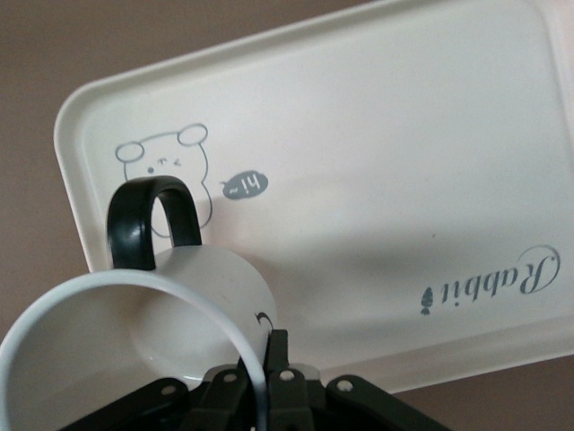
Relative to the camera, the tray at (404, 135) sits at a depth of 20.6 cm.
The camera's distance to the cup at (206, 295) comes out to 12.4 cm.
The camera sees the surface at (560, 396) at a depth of 21.2 cm.
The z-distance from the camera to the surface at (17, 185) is 22.2 cm.
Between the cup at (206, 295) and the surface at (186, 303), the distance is 9.2 cm.
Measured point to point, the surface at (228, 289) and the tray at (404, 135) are 13.8 cm apart.
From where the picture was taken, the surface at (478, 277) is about 20.9 cm away.
